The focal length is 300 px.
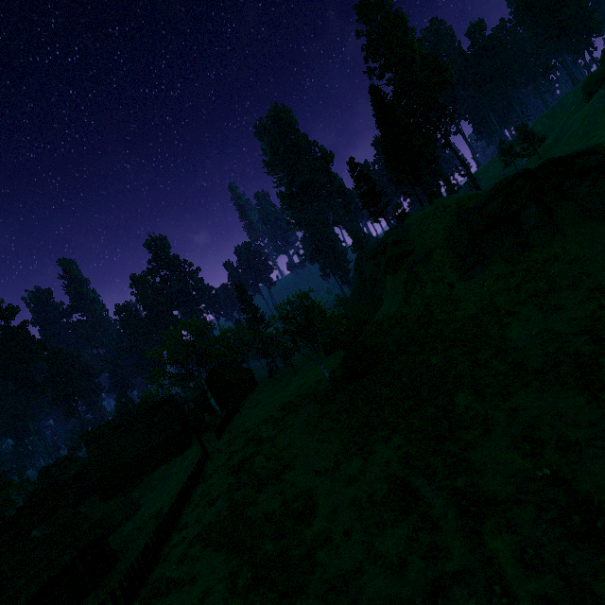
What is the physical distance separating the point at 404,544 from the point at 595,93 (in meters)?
79.3

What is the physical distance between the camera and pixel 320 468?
798 inches

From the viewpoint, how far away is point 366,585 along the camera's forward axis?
36.9 ft

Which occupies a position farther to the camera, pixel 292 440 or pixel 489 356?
pixel 292 440

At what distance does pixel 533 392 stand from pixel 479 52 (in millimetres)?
101656

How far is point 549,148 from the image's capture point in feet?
201

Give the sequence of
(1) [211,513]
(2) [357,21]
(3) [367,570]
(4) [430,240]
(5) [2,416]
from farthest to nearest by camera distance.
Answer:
(5) [2,416]
(2) [357,21]
(4) [430,240]
(1) [211,513]
(3) [367,570]

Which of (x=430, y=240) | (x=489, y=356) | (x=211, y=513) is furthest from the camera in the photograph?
(x=430, y=240)

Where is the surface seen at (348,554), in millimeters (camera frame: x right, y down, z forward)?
(1992, 10944, 13141)

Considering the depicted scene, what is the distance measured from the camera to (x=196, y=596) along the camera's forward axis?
47.4 feet

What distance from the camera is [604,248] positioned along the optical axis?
19078 mm

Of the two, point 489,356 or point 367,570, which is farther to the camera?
point 489,356

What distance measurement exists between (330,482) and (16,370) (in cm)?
9788

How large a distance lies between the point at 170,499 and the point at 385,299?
35.5 m

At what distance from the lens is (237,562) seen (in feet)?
51.9

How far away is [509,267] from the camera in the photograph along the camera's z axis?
23984mm

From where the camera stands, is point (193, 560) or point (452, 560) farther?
point (193, 560)

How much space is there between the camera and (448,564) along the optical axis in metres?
10.1

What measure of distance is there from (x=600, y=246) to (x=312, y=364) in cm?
3891

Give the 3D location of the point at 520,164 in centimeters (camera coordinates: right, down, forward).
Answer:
(4921, -3127, 6831)

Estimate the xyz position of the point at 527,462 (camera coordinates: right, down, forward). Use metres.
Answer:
(8.77, 6.26, 11.82)

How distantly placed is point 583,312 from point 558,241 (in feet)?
23.0

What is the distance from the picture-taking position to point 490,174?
7994cm
